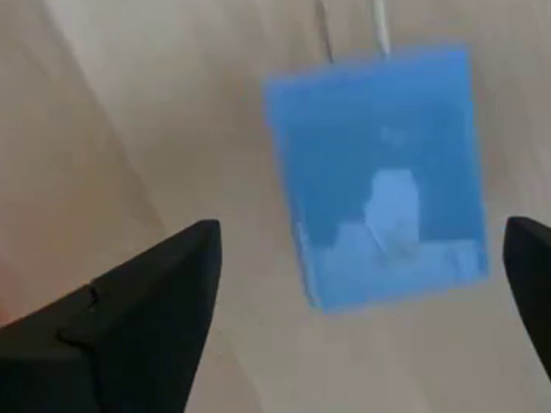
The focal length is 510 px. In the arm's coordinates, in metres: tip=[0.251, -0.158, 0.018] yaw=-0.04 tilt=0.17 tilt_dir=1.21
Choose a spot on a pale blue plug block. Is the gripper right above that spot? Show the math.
Pale blue plug block: pixel (384, 174)
Where the gripper would land: (364, 227)
Gap right in the image ≈ 0.005 m
Gap up in the image ≈ 0.012 m
Image right, in the arm's axes = (cos(yaw), sin(yaw)) = (cos(-0.04), sin(-0.04)) = (0.999, -0.040)
Image up, in the arm's axes = (-sin(yaw), cos(yaw)) = (0.040, 0.999)
Move = gap right × image right + gap up × image up = 0.005 × (0.999, -0.040) + 0.012 × (0.040, 0.999) = (0.005, 0.012) m
Target = tip + move = (0.251, -0.158) + (0.005, 0.012) = (0.256, -0.146) m
Distance to move = √(0.005² + 0.012²) = 0.013 m
Lined up (within 0.02 m)? 0.013 < 0.02, so yes
